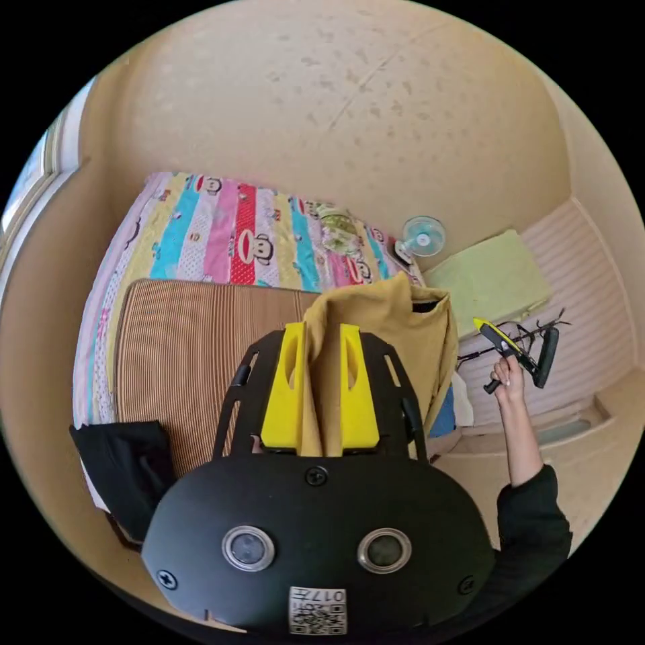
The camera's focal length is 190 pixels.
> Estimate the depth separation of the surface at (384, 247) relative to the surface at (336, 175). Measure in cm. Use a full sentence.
Behind the surface at (336, 175), at a greater camera distance, sits the surface at (384, 247), by 48.4 cm.
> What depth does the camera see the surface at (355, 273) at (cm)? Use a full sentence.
Relative to the camera, the surface at (355, 273) sits at a depth of 119.6 cm.
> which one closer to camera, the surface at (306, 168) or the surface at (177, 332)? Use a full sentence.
Checking the surface at (306, 168) against the surface at (177, 332), the one with less depth is the surface at (177, 332).
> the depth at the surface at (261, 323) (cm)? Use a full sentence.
The surface at (261, 323) appears at a camera distance of 74.1 cm.
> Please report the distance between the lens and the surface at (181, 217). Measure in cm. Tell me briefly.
The depth of the surface at (181, 217) is 68.6 cm.
